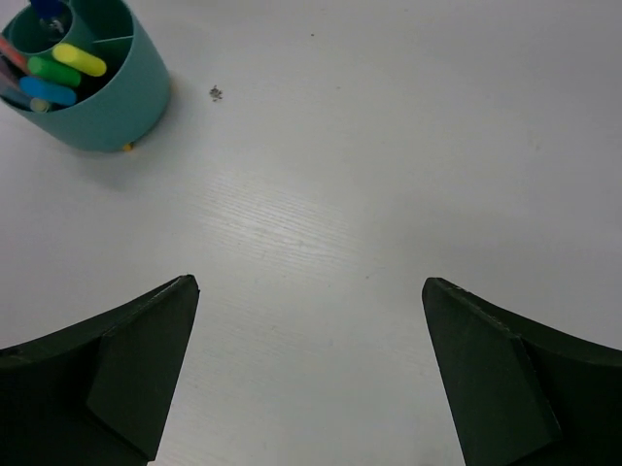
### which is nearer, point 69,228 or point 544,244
point 544,244

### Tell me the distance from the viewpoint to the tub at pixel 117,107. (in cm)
36.0

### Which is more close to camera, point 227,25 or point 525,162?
point 525,162

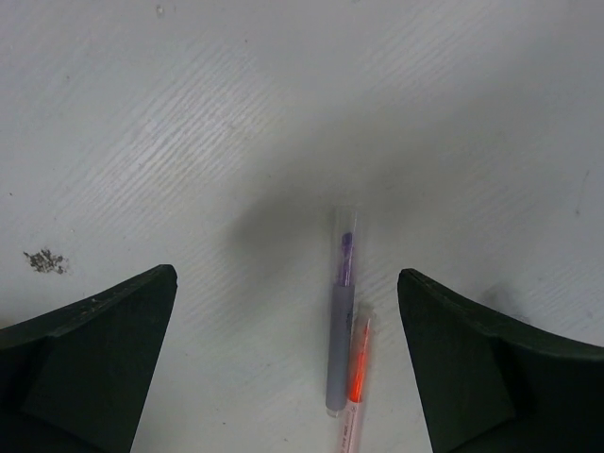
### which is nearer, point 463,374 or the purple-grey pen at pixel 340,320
point 463,374

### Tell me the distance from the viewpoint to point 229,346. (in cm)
20.3

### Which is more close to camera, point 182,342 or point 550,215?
point 550,215

